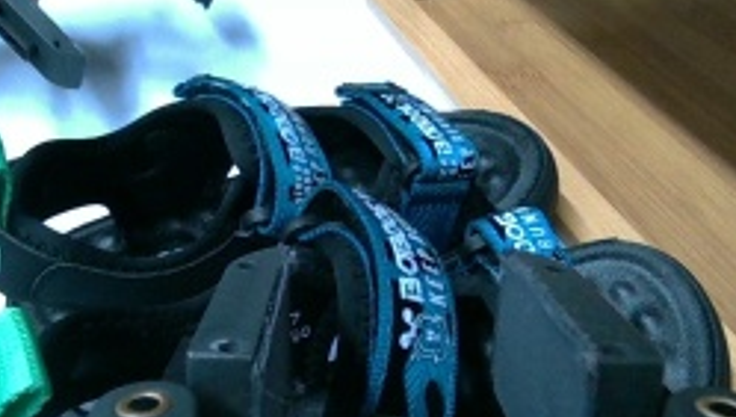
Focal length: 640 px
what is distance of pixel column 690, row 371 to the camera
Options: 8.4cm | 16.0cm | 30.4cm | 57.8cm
16.0cm
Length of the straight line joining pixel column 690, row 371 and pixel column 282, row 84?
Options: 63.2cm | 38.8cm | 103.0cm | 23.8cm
23.8cm
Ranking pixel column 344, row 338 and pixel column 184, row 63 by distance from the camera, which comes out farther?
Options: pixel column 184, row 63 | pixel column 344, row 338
pixel column 184, row 63
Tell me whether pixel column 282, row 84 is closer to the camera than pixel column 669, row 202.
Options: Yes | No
No
